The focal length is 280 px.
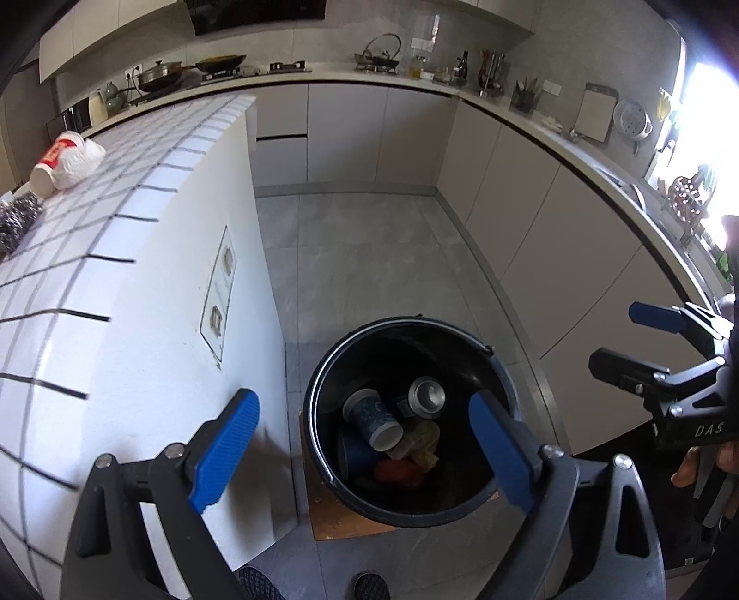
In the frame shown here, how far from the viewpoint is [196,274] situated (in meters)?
0.25

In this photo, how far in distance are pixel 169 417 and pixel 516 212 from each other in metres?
1.31

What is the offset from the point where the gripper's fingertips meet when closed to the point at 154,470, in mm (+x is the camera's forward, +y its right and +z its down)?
(-77, -57, 8)

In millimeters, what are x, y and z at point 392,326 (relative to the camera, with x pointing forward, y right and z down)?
(328, 38, 13)

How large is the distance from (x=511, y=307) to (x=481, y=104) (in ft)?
3.50

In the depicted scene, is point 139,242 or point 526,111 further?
point 526,111

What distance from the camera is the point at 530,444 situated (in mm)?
70

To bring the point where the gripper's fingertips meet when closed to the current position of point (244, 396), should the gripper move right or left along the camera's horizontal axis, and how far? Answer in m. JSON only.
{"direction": "left", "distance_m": 0.044}

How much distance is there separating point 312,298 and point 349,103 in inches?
43.06

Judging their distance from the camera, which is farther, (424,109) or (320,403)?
(424,109)

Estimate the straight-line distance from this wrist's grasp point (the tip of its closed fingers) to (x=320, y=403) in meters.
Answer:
0.17

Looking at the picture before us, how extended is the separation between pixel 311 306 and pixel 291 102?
3.654 feet

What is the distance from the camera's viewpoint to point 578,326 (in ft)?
2.55

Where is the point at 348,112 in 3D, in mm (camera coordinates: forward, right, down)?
(1271, -66, -1118)

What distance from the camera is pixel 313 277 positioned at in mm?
1262

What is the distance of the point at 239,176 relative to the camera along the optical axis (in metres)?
0.41

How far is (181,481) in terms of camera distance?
0.05 m

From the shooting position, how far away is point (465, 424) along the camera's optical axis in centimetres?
37.6

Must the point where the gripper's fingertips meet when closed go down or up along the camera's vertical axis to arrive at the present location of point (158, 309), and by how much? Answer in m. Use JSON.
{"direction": "up", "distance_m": 0.038}

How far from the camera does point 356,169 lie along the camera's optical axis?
1.59 metres

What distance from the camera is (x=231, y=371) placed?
0.36 meters

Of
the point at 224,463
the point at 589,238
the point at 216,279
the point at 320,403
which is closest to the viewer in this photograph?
the point at 224,463

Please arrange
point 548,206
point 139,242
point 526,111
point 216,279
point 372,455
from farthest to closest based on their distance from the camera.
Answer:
point 526,111 → point 548,206 → point 372,455 → point 216,279 → point 139,242

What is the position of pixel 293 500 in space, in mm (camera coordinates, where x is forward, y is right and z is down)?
(683, -196, 543)

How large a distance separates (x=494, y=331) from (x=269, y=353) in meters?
0.98

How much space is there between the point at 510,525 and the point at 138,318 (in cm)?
113.7
